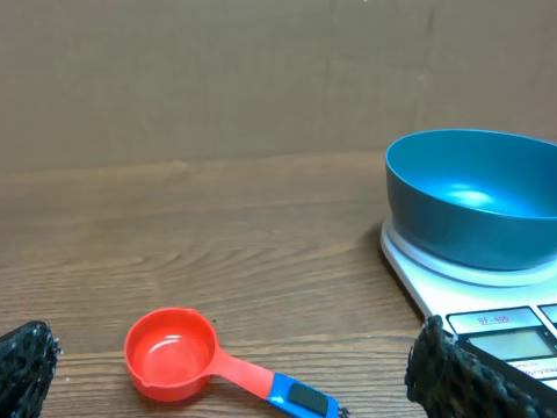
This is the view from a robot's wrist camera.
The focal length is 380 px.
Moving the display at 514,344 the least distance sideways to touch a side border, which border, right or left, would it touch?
right
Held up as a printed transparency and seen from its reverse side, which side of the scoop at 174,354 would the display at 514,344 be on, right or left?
left
